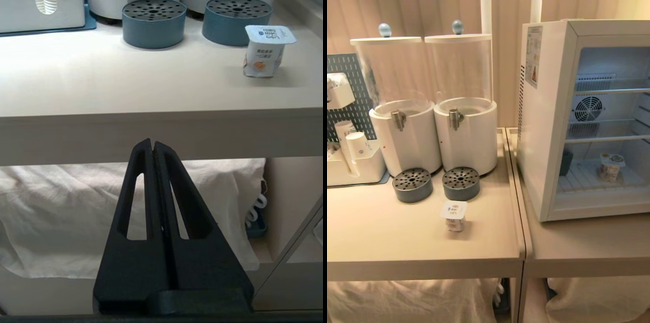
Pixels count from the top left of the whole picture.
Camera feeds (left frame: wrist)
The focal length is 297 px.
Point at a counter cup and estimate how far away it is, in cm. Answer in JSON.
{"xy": [266, 50], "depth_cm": 42.8}
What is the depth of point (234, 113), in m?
0.41
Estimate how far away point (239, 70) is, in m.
0.48
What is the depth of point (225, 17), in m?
0.52
